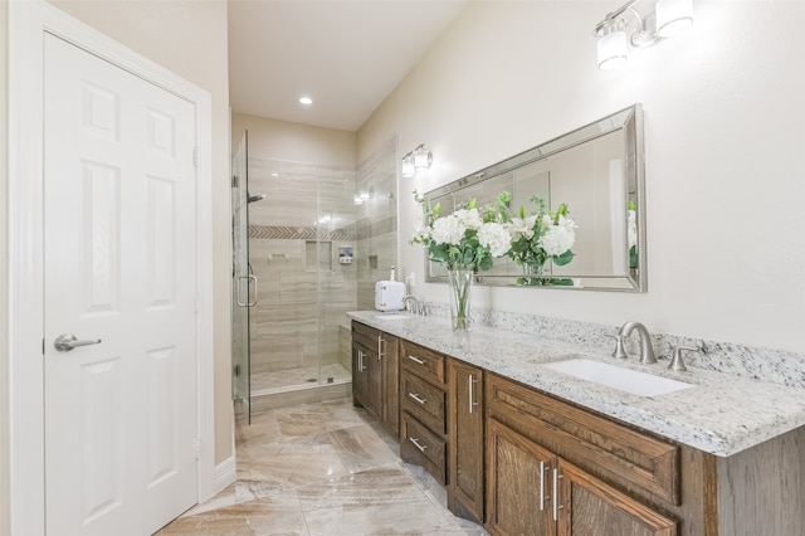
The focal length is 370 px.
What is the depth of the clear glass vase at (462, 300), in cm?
210.4
